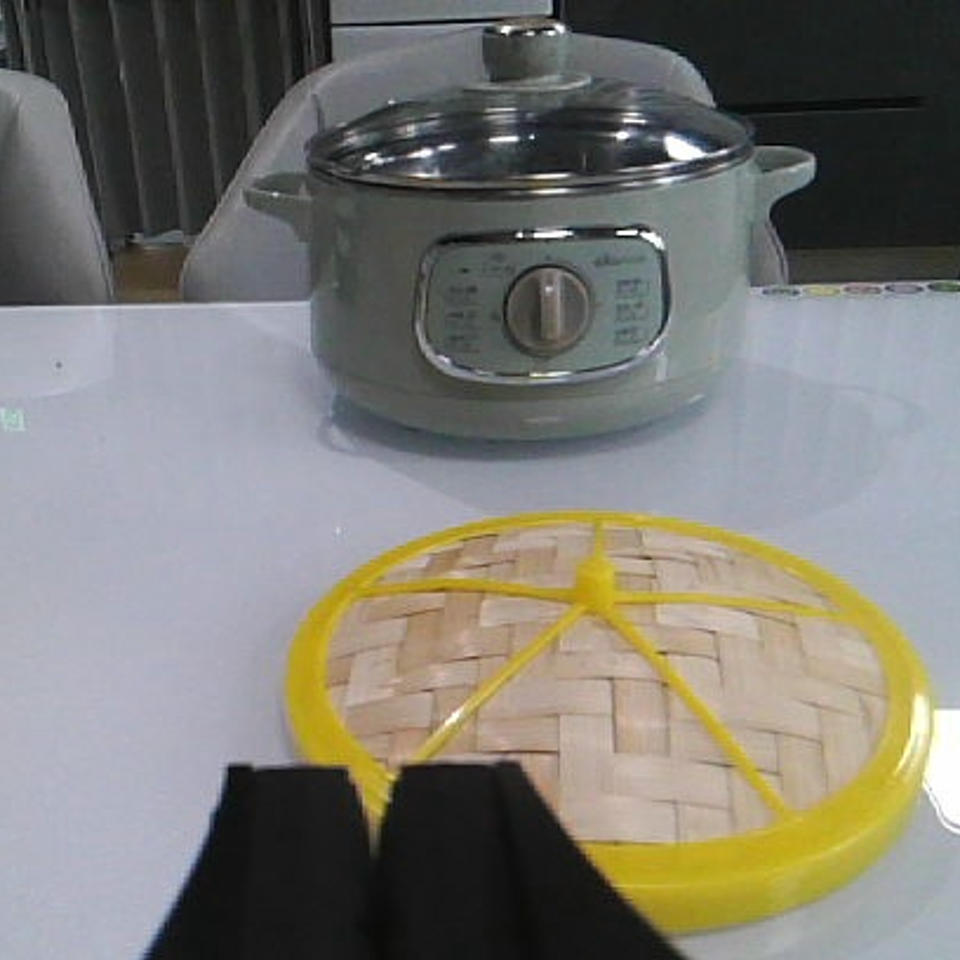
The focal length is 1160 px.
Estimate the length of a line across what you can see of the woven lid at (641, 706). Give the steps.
True size ≈ 21.4 cm
Opposite edges: (338, 586), (904, 810)
Size in the image = sqrt((904 - 338)^2 + (810 - 586)^2) = 609 px
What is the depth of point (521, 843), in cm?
9.7
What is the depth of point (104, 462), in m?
0.630
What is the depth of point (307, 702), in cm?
39.4
